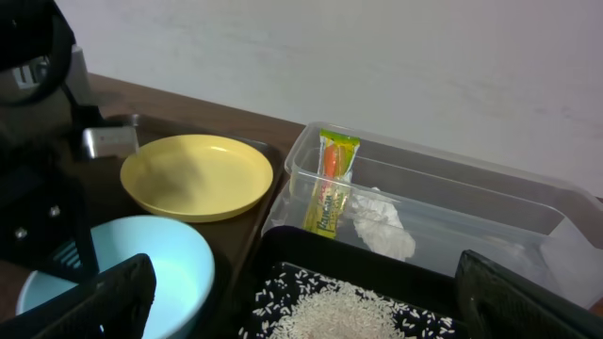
What's the along-axis gap between the gripper tips and the white tissue?
Roughly 20 cm ahead of the tips.

The plate at 198,175 is to the right of the end effector, true?
No

Is the separation between the snack wrapper and the tool tip below 17 cm?
No

Please say whether the white tissue lies to the right of the robot's hand.
Yes

Along the approach axis only, how far from the fingertips to the plate at 198,175?
That'd be 29 cm.

